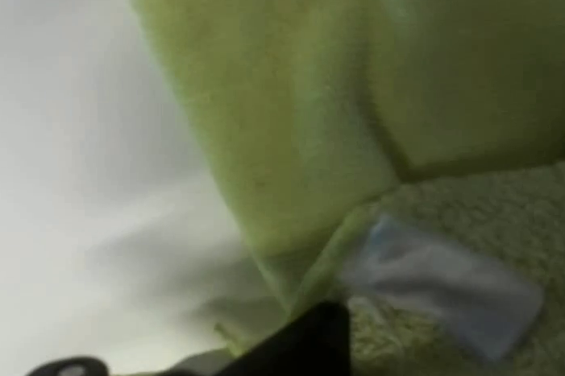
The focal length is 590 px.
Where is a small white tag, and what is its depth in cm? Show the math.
Pixel: (410, 269)
Edges: (363, 244), (528, 328)
Apparent span = √((528 − 363)² + (328 − 244)²) = 185 px
Actual span ≈ 4.0 cm
Depth = focal length × actual span ÷ apparent span = 590 × 4.0 ÷ 185 = 12.8 cm
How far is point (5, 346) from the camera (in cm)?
18.2
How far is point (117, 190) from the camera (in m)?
0.16
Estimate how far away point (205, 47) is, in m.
0.13
